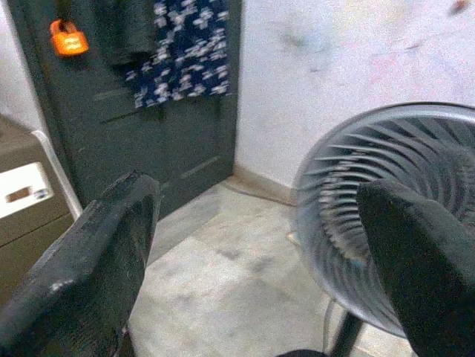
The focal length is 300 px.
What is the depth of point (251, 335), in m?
0.88
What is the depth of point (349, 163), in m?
0.33
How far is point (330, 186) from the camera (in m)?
0.35
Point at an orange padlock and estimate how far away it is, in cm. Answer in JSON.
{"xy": [65, 37], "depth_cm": 73.2}
